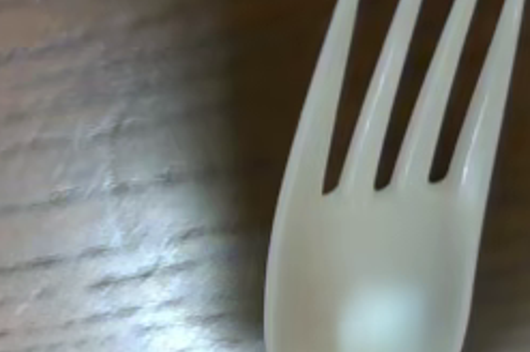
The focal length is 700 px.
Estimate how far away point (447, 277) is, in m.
0.085
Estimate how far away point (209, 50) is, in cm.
7.7
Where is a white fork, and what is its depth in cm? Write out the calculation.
Pixel: (372, 247)
Opposite edges: (268, 268), (469, 304)
Apparent size = sqrt((469 - 268)^2 + (304 - 268)^2) = 204 px
True size ≈ 2.5 cm
Depth = focal length * true size / apparent size = 700 * 2.5 / 204 = 8.6 cm
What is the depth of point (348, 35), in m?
0.075
